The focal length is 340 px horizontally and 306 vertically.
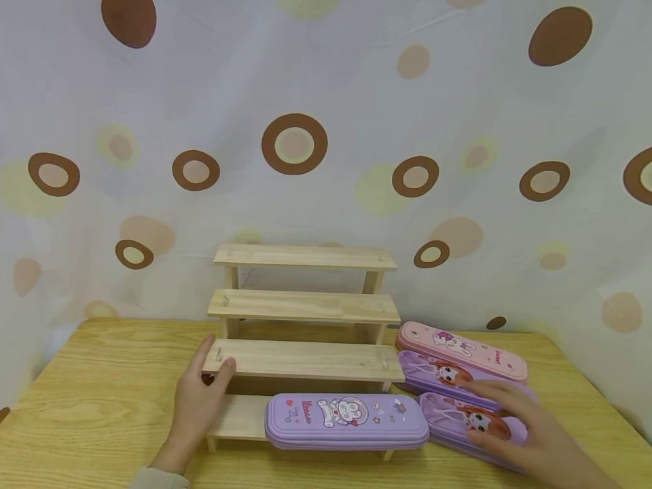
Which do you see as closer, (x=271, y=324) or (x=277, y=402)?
(x=277, y=402)

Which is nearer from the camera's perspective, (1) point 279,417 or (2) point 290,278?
(1) point 279,417

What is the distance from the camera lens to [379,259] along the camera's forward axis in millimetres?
574

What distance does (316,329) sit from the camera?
2.400 ft

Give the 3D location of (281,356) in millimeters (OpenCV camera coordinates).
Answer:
(-68, 188, 504)

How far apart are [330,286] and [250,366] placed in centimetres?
23.6

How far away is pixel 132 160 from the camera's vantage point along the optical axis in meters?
0.483

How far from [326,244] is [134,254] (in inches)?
14.10

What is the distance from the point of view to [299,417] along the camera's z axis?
44.5 cm

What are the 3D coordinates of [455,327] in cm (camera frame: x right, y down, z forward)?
(28.6, 20.8, 80.5)

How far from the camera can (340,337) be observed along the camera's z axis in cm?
70.4

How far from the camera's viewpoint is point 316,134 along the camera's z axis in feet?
1.675

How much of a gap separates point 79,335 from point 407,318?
27.72 inches

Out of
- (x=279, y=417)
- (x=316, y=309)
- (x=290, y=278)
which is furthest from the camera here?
(x=290, y=278)

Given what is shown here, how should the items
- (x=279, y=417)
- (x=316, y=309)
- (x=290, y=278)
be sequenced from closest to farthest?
(x=279, y=417)
(x=316, y=309)
(x=290, y=278)

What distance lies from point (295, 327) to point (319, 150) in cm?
41.5

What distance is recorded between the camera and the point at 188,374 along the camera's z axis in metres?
0.455

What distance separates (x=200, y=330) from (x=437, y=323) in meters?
0.530

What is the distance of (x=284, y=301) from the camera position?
538 millimetres

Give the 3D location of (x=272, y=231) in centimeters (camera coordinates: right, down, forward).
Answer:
(-9.8, -2.6, 60.5)

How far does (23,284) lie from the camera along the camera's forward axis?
1.602ft

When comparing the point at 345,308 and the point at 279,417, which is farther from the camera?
the point at 345,308

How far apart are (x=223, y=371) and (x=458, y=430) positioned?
34.9 cm
